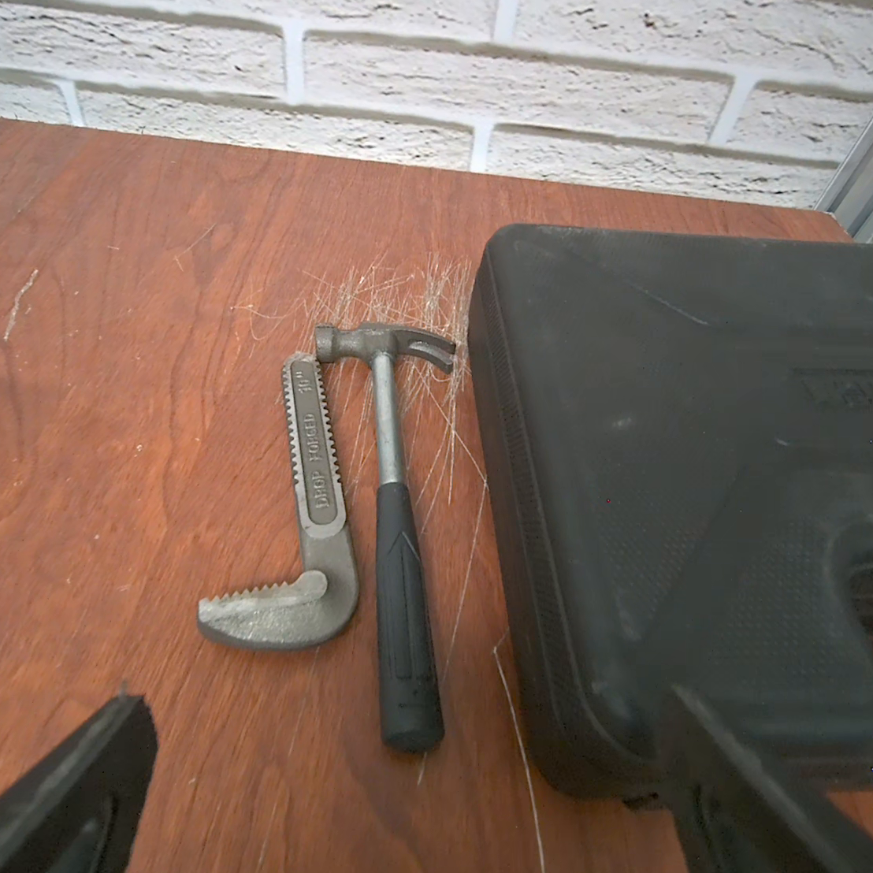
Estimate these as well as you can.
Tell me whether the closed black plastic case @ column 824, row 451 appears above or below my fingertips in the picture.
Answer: above
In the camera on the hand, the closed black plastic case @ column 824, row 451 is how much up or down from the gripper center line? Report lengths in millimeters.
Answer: 12 mm up
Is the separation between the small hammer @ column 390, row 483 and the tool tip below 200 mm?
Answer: yes
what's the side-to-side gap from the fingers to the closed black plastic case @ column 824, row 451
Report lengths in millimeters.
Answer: 120 mm to the right
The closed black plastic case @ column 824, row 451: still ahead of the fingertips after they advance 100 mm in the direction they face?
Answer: no
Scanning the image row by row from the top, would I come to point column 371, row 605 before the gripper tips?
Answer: yes
